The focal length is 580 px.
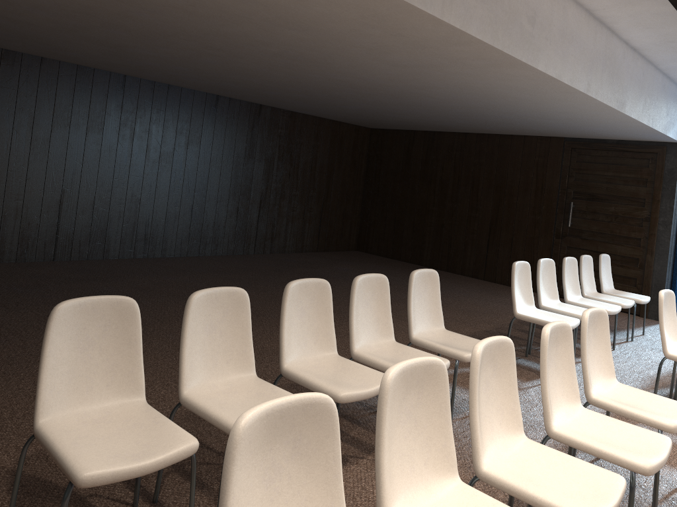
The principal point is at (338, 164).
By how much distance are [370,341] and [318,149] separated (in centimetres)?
708

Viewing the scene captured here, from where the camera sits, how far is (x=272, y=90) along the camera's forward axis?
24.7 feet

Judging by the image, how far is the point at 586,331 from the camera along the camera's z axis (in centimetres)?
318

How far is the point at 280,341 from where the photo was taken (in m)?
3.02

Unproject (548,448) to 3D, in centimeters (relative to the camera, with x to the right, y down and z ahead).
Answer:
(87, 118, 240)

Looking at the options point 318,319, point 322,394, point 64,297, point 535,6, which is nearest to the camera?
point 322,394

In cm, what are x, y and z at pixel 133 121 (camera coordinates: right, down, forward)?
(-276, -57, 782)

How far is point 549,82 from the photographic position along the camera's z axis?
4.82 meters

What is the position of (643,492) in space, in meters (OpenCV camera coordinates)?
(1.63, 1.75, 3.09)

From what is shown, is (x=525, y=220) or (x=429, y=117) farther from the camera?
(x=525, y=220)

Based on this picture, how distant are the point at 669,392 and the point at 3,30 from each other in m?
6.73

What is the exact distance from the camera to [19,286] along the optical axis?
19.0 feet

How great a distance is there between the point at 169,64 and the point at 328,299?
3.94 meters

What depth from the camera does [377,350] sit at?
354 centimetres

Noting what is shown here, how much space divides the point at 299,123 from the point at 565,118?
4660mm

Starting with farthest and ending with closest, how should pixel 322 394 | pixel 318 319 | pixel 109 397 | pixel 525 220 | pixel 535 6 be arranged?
1. pixel 525 220
2. pixel 535 6
3. pixel 318 319
4. pixel 109 397
5. pixel 322 394

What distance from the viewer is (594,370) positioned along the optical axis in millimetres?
3305

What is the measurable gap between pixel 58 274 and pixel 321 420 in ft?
19.0

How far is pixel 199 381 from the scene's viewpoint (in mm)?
2606

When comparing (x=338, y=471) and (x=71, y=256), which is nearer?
(x=338, y=471)

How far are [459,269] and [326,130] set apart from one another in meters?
3.40

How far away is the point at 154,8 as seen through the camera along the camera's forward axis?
3898mm
